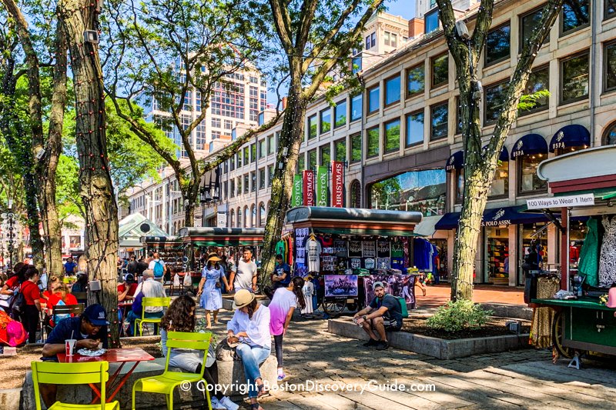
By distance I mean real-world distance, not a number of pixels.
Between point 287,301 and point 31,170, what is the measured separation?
11721 mm

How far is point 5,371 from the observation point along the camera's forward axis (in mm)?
7391

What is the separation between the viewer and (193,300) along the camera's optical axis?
6996mm

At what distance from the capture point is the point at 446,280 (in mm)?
29047

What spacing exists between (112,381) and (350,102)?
110ft

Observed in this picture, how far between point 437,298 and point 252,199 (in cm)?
3596

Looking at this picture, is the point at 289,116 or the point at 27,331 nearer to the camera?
the point at 27,331

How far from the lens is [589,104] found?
21.5 m

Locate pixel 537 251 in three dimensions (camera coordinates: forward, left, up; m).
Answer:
(21.48, -8.87, -1.82)

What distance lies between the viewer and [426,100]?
30141 mm

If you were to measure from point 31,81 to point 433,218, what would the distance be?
66.6ft

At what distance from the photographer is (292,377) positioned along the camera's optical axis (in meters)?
8.15

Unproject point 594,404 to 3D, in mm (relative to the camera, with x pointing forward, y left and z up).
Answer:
(6617, -3420, -2378)

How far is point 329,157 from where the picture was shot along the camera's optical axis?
40406mm

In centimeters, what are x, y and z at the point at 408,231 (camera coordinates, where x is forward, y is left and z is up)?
(1677, -304, -79)

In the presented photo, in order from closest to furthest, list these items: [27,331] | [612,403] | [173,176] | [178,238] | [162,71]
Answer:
[612,403] → [27,331] → [162,71] → [178,238] → [173,176]

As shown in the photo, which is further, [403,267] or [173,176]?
[173,176]

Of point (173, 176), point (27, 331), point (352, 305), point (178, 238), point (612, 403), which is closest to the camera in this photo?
point (612, 403)

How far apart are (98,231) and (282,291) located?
2701 millimetres

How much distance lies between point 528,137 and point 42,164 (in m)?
18.8

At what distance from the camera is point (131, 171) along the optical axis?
41.2m

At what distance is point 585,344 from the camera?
8.38m

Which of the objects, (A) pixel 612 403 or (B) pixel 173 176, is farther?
(B) pixel 173 176
